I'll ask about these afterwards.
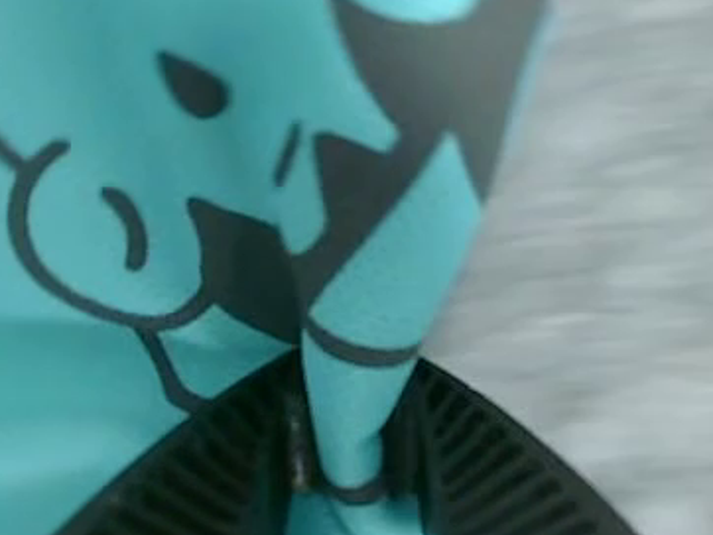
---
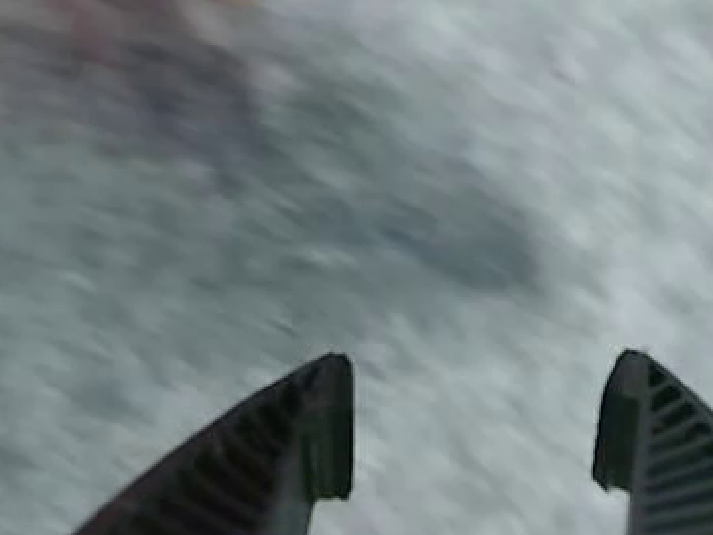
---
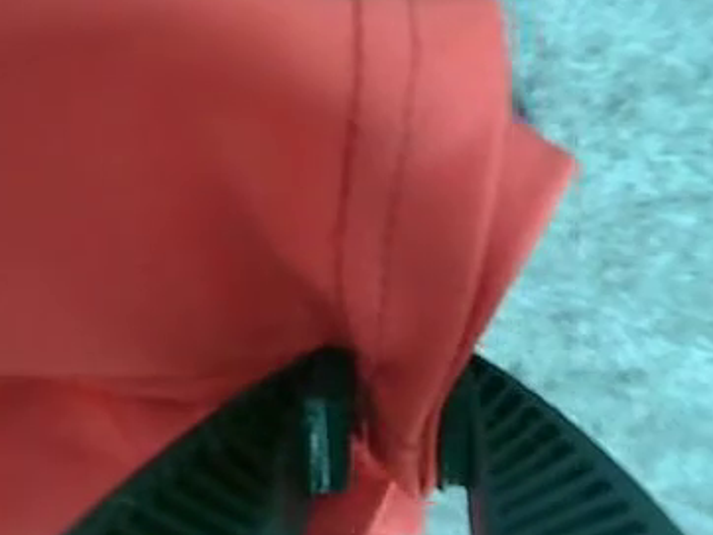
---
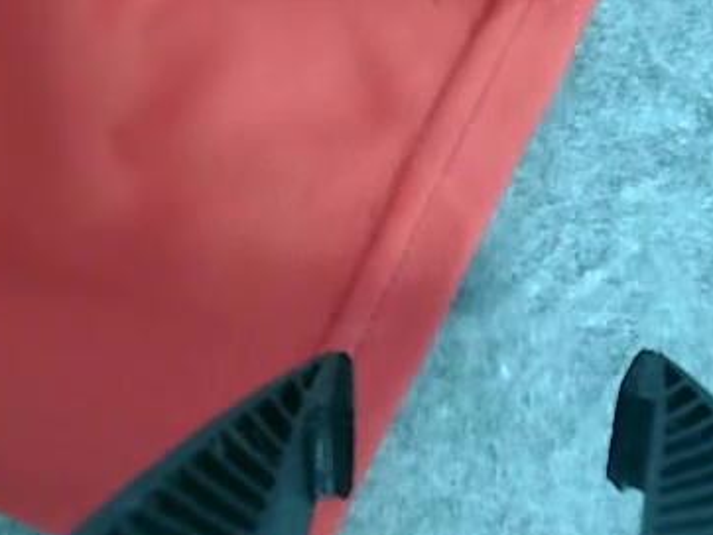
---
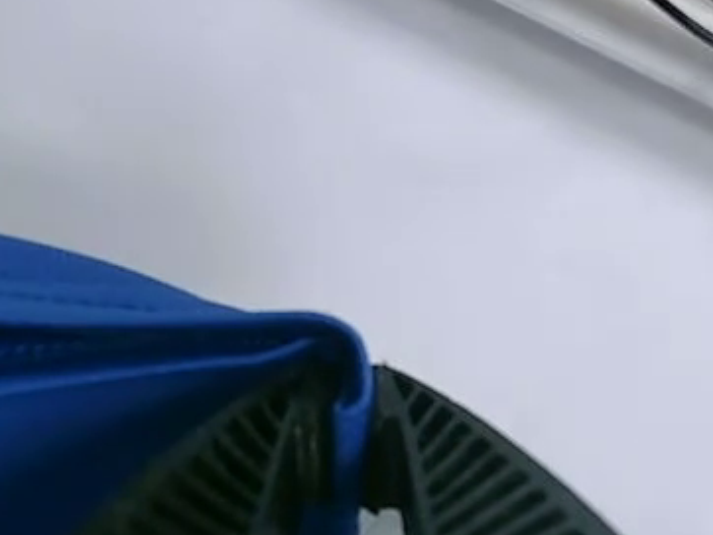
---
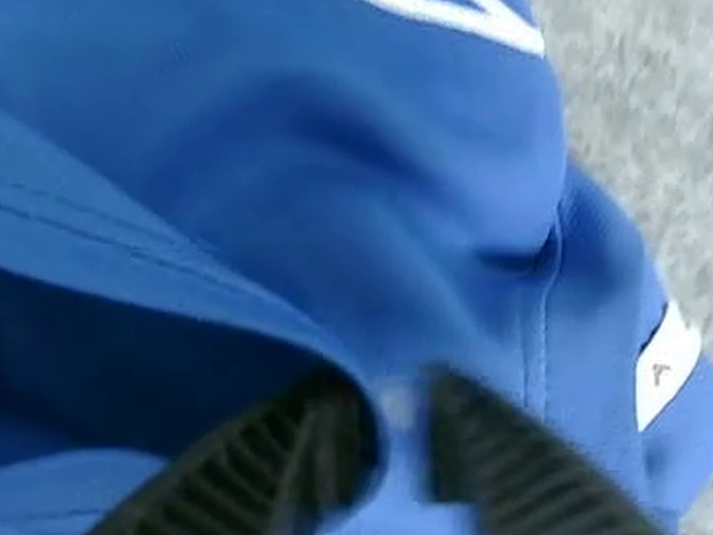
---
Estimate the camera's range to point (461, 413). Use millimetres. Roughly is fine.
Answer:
115 mm
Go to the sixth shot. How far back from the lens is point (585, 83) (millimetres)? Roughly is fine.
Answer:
202 mm
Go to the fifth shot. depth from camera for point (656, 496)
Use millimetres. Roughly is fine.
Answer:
428 mm
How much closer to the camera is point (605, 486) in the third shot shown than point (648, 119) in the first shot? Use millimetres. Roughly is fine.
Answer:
33 mm
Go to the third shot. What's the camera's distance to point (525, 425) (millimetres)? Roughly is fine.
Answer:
107 mm
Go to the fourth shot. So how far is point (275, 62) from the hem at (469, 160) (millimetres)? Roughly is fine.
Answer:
41 mm
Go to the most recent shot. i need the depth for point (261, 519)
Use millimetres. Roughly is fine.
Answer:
100 mm
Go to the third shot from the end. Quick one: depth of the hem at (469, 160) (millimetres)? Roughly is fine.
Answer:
164 mm
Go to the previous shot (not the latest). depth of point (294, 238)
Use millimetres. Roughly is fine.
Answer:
434 mm
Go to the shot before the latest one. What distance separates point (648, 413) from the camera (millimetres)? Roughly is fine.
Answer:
419 mm
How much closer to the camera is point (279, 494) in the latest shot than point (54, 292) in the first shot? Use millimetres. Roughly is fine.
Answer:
34 mm
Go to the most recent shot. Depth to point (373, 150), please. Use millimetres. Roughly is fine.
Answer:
153 mm
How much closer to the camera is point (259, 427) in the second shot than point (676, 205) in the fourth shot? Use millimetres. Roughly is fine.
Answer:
54 mm
